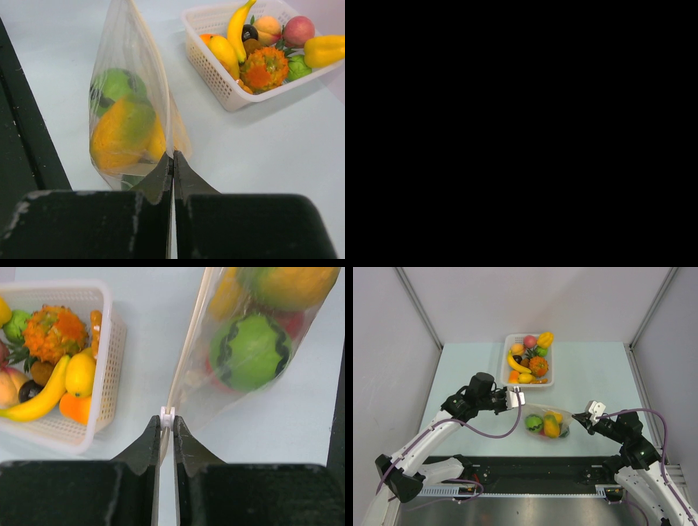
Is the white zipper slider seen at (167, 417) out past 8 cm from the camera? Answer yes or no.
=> Yes.
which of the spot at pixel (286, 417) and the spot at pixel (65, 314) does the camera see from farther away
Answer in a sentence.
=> Looking at the spot at pixel (286, 417) and the spot at pixel (65, 314), the one further back is the spot at pixel (65, 314).
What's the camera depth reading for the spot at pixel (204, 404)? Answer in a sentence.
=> The estimated depth of the spot at pixel (204, 404) from the camera is 33.9 cm.
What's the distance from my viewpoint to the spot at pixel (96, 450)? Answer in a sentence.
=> Seen from the camera, the spot at pixel (96, 450) lies at a depth of 44.6 cm.
